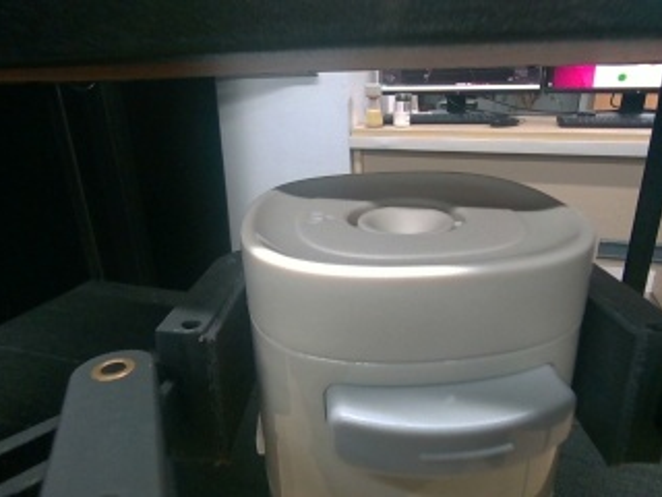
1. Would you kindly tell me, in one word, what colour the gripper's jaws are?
Black
2. Find the distance between the spot seen at [418, 288] and the camera. In m, please.
Around 0.06 metres
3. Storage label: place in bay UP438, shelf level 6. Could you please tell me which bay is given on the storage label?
Bay UP438
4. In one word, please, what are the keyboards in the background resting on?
Desk
5. How far off is the spot at pixel [15, 257] from whoever took this picture in m?
Around 1.47 metres
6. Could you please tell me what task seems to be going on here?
A gripper seems to be grasping or lining up with a rounded, pale appliance-like object.
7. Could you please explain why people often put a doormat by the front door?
A doormat lets people wipe dirt and moisture off their shoes before coming inside.
